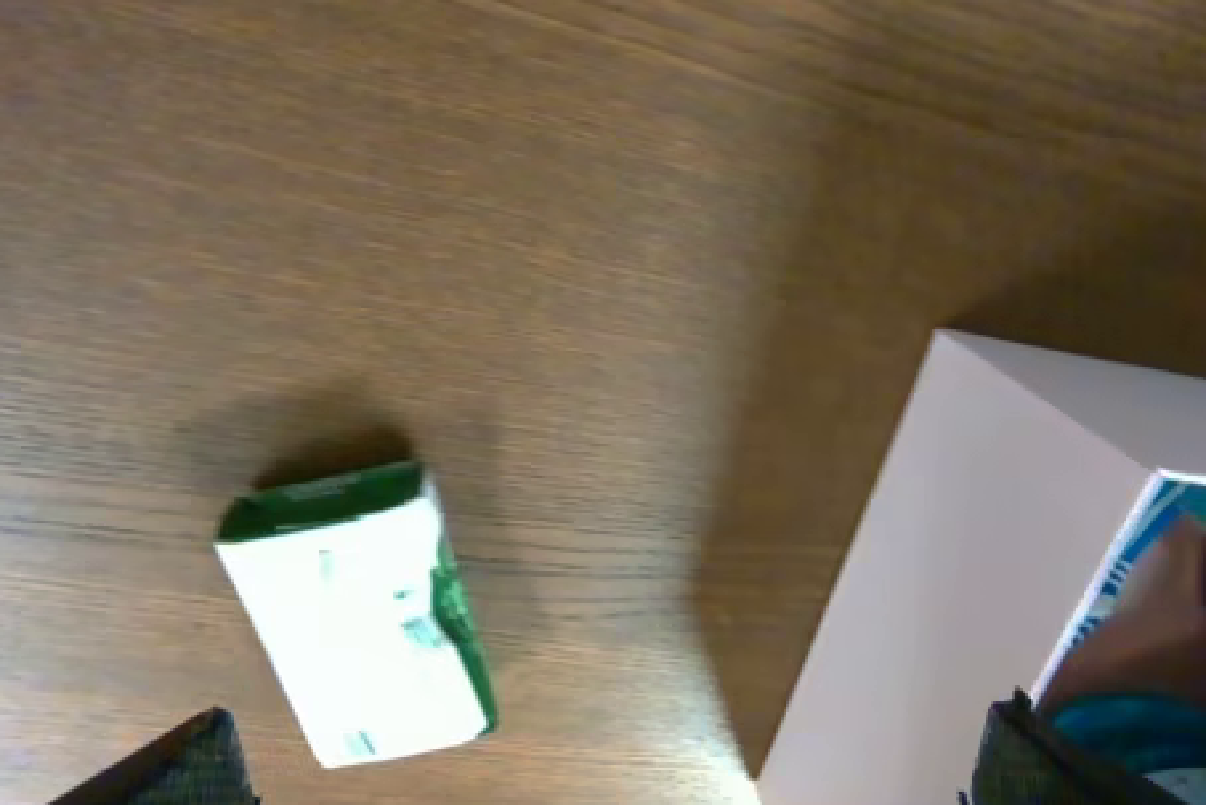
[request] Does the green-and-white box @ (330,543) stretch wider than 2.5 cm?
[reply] yes
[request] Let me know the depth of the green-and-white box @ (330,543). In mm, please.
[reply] 228 mm
